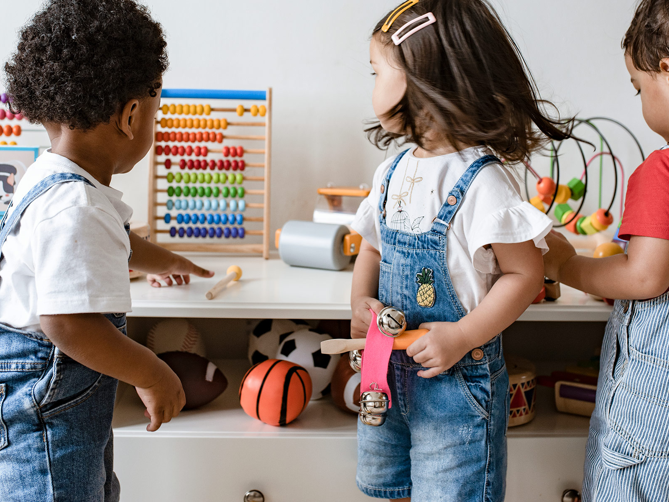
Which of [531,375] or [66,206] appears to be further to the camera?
[531,375]

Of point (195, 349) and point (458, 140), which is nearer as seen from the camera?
point (458, 140)

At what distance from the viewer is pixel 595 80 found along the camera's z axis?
63.7 inches

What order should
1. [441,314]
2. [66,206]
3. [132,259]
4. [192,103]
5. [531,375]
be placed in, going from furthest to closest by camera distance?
[192,103], [531,375], [132,259], [441,314], [66,206]

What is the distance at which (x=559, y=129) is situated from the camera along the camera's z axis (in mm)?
1209

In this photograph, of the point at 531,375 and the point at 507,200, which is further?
the point at 531,375

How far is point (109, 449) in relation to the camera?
38.0 inches

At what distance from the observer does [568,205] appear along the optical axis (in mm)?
1533

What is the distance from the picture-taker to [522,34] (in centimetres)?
159

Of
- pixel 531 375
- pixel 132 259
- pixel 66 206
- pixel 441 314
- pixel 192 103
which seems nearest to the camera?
pixel 66 206

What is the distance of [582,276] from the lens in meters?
0.93

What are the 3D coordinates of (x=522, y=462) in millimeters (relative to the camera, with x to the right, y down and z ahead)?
(357, 400, 1178)

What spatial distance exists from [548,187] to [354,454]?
0.71 m

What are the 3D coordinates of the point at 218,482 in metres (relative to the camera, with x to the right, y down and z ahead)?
(-0.21, 0.43, 1.17)

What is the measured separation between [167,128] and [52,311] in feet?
3.26

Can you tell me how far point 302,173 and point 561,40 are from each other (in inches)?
29.7

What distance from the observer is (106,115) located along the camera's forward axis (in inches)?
32.4

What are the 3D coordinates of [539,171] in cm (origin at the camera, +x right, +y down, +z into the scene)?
(55, -21, 166)

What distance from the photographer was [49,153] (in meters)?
0.83

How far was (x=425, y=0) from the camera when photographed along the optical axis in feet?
2.87

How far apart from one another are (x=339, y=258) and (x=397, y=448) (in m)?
0.51

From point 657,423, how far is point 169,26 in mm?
1397

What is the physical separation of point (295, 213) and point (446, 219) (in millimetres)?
877
